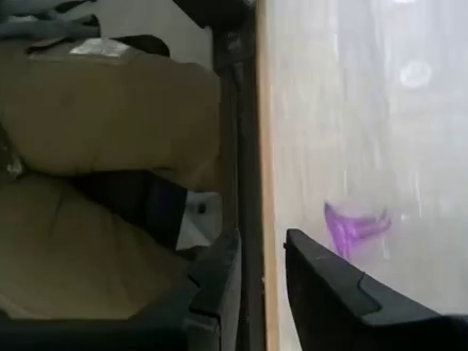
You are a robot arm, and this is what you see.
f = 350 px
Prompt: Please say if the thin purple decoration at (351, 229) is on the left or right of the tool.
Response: Right.

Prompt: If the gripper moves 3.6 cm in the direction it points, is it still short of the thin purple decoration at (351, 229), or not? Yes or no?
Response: No.

